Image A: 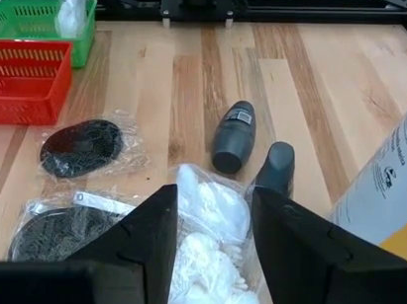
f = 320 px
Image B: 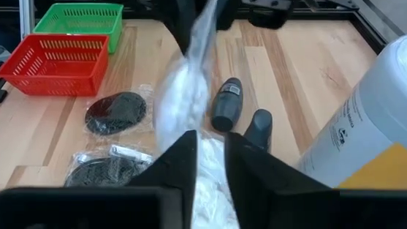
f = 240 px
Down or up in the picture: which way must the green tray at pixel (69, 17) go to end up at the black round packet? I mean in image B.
Down
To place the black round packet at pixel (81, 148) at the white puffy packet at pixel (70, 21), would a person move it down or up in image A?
Up
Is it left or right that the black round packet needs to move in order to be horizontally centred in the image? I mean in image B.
Right
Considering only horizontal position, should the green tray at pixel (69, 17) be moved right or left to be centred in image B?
Right
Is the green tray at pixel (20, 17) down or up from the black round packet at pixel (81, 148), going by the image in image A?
Up
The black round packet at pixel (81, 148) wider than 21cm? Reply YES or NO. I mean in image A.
NO
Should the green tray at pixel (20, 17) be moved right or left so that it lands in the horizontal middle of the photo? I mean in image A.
Right
